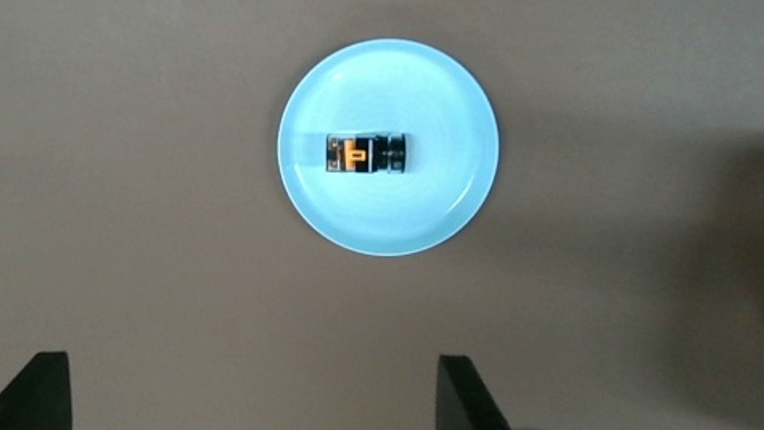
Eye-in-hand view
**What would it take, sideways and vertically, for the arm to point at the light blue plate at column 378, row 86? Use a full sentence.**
To line the gripper up with the light blue plate, it should move 8.3 centimetres right and 8.7 centimetres up.

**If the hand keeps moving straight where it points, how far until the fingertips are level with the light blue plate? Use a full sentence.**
The forward offset of the light blue plate from the gripper's fingertips along the gripper's pointing direction is 38.0 centimetres.

